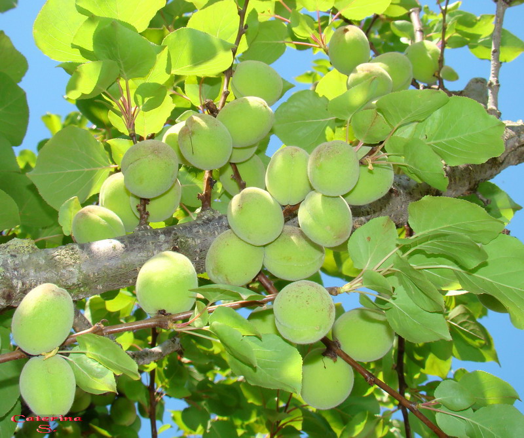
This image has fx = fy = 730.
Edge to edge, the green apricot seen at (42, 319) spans 3.8 centimeters.
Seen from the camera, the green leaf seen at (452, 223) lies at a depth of 42.2 centimeters.
